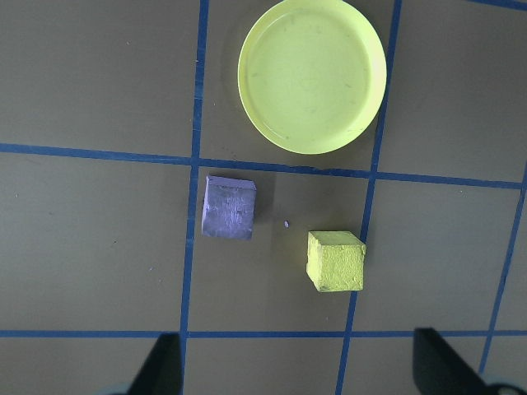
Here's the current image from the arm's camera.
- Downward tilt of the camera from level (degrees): 75
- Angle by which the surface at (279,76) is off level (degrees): 1
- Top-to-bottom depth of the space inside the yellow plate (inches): 0.5
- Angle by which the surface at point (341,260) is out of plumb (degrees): 89
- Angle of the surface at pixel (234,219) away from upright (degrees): 89
